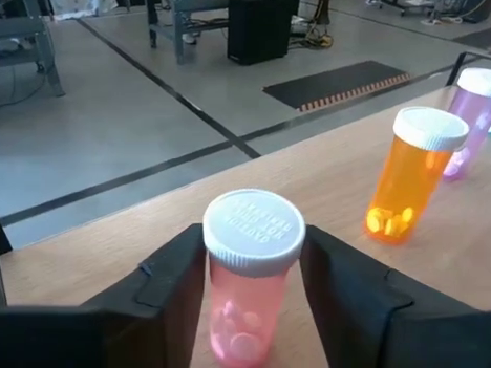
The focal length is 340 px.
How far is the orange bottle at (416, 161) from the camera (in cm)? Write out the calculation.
Actual span ≈ 6.5 cm
Edges: (384, 242), (437, 110)
Span in pixels = √((437 − 384)² + (242 − 110)²) = 142 px
Distance = focal length × actual span / span in pixels = 340 × 6.5 / 142 = 15.6 cm
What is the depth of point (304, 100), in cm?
254.9
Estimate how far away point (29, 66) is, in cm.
278.9
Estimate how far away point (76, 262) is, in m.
0.153
